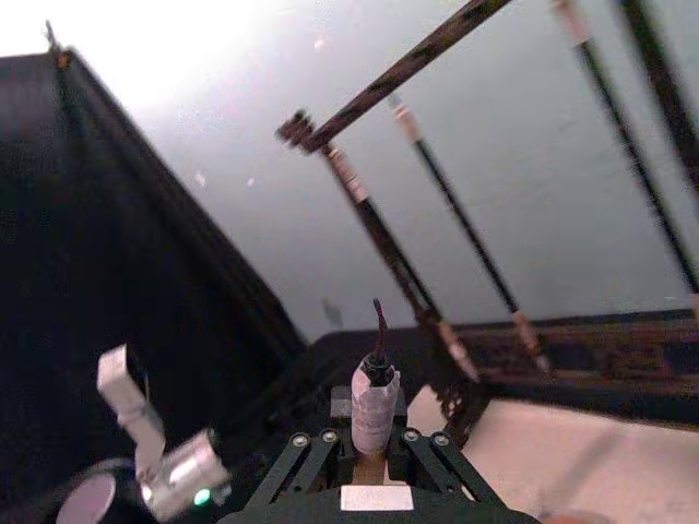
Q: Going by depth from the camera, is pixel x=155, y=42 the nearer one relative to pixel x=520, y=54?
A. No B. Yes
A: A. No
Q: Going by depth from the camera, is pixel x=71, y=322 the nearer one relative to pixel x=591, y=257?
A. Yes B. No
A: B. No
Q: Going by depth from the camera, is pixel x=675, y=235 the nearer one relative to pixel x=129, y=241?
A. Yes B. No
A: A. Yes
